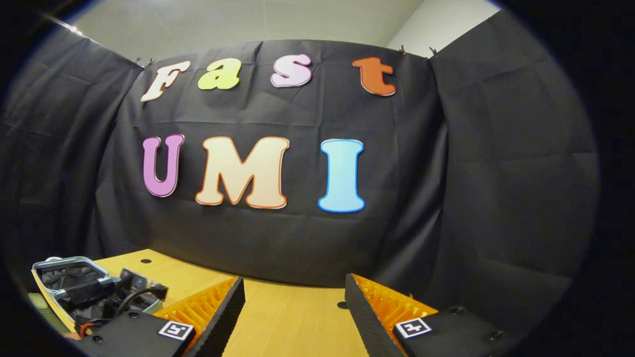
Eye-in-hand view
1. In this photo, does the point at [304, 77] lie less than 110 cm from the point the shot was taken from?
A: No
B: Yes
B: Yes
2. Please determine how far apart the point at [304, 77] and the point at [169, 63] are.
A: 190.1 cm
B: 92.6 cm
B: 92.6 cm
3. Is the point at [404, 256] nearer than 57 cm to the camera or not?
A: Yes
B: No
B: No
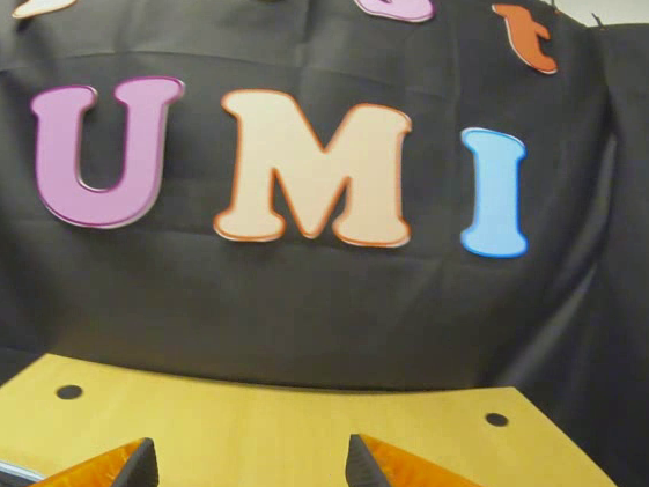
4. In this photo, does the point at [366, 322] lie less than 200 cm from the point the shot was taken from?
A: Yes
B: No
A: Yes
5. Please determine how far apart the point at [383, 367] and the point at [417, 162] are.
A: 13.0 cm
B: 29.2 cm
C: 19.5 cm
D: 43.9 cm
D: 43.9 cm
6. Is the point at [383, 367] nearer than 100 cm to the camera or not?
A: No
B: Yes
B: Yes
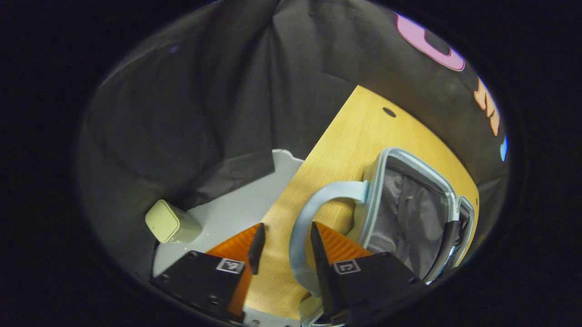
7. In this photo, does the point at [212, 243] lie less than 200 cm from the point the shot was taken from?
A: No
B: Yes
B: Yes
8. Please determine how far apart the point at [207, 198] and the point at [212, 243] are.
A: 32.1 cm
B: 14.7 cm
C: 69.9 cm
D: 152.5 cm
A: 32.1 cm
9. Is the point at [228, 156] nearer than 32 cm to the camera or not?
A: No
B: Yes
A: No
